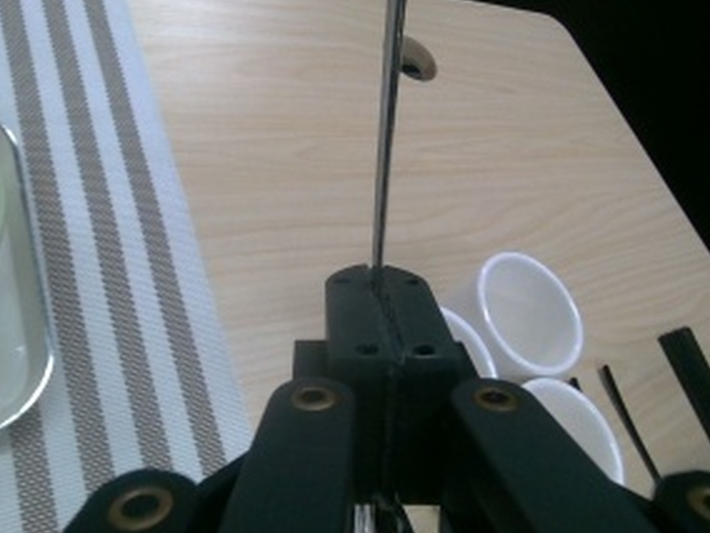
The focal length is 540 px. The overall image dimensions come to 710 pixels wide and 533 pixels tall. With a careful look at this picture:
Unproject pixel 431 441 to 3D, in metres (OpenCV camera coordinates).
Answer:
(0.011, 0.027, 0.083)

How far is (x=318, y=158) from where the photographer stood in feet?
1.118

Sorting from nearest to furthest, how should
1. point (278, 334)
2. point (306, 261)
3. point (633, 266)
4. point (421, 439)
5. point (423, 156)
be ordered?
point (421, 439) → point (278, 334) → point (306, 261) → point (423, 156) → point (633, 266)

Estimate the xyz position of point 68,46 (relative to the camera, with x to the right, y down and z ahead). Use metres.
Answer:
(-0.159, -0.122, 0.292)

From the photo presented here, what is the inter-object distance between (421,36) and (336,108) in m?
0.142

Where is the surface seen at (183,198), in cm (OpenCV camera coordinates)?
(-9.1, -3.6, 28.2)

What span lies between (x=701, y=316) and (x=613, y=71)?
1.299ft

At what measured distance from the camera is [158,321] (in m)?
0.245

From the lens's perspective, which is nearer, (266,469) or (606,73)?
(266,469)

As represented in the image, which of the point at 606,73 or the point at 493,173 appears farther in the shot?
the point at 606,73

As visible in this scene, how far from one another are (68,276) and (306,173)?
0.149 m

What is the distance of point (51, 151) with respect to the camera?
0.258 m

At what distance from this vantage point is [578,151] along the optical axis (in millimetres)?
490

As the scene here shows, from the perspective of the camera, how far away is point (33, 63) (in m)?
0.277

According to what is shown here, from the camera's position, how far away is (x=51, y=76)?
0.278m

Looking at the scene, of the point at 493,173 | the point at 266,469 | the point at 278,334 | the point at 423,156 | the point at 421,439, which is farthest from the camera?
the point at 493,173

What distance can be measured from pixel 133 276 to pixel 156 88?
122mm

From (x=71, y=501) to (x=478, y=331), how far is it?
0.181 metres

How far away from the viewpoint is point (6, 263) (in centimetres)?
22.2

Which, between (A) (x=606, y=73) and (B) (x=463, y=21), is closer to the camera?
(B) (x=463, y=21)

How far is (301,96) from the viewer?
35.9 cm

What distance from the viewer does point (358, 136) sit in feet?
1.206

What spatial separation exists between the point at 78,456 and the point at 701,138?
0.717 meters
